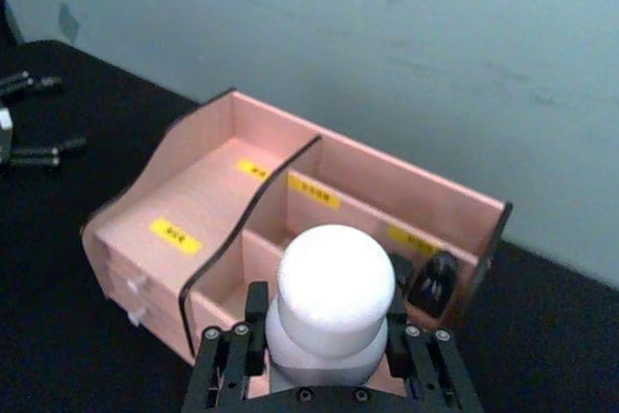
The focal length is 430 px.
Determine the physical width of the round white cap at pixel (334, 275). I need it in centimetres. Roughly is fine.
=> Roughly 3 centimetres.
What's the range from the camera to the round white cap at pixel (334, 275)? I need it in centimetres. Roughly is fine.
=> Roughly 12 centimetres.
